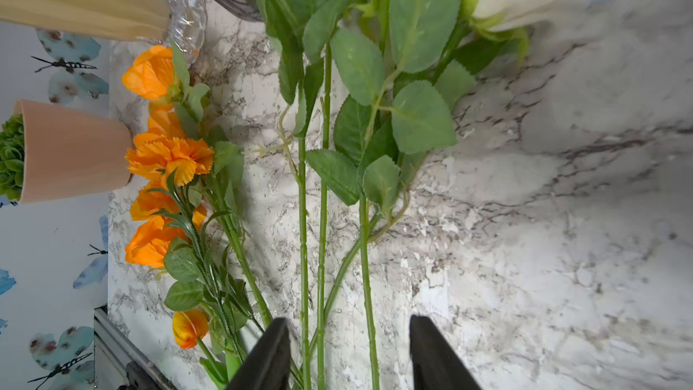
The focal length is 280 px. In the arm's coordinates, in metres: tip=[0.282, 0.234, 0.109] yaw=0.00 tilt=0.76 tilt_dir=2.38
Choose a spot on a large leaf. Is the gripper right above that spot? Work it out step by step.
Large leaf: at (336, 171)
Going straight down, the gripper lands at: (435, 266)
Gap right in the image ≈ -0.056 m
Gap up in the image ≈ 0.058 m
Image right, in the arm's axes = (cos(yaw), sin(yaw)) = (cos(0.00), sin(0.00)) = (1.000, 0.000)
Image up, in the arm's axes = (-sin(yaw), cos(yaw)) = (0.000, 1.000)
Move = gap right × image right + gap up × image up = -0.056 × (1.000, 0.000) + 0.058 × (0.000, 1.000) = (-0.056, 0.058) m
Target = tip + move = (0.282, 0.234) + (-0.056, 0.058) = (0.226, 0.292) m
Length of the move = √((-0.056)² + 0.058²) = 0.081 m
Lined up (within 0.02 m)? 0.081 ≥ 0.02, so no
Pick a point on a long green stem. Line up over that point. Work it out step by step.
Long green stem: at (301, 140)
Going straight down, the gripper lands at: (435, 266)
Gap right in the image ≈ -0.085 m
Gap up in the image ≈ 0.079 m
Image right, in the arm's axes = (cos(yaw), sin(yaw)) = (cos(0.00), sin(0.00)) = (1.000, 0.000)
Image up, in the arm's axes = (-sin(yaw), cos(yaw)) = (0.000, 1.000)
Move = gap right × image right + gap up × image up = -0.085 × (1.000, 0.000) + 0.079 × (0.000, 1.000) = (-0.085, 0.079) m
Target = tip + move = (0.282, 0.234) + (-0.085, 0.079) = (0.197, 0.313) m
Length of the move = √((-0.085)² + 0.079²) = 0.116 m
Lined up before moving (within 0.02 m)? 0.116 ≥ 0.02, so no
